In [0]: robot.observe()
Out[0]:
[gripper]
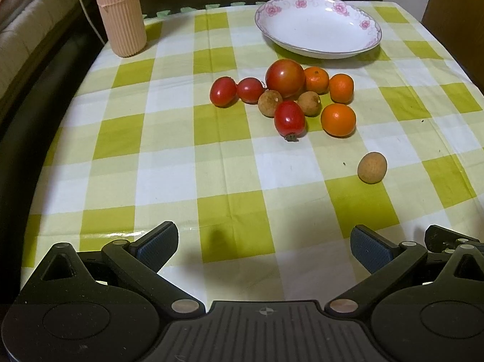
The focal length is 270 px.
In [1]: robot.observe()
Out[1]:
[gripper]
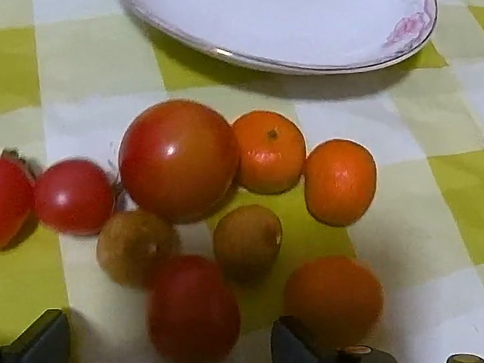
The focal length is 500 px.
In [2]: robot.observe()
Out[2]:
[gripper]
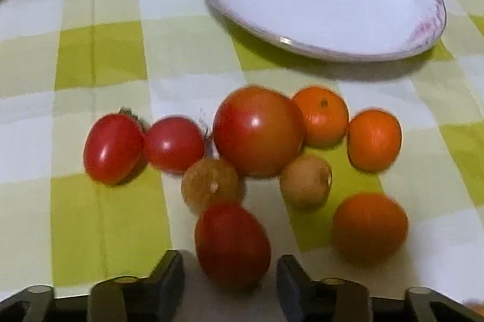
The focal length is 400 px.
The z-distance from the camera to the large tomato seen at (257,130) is 17.2 cm.
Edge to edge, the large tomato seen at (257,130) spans 4.1 cm.
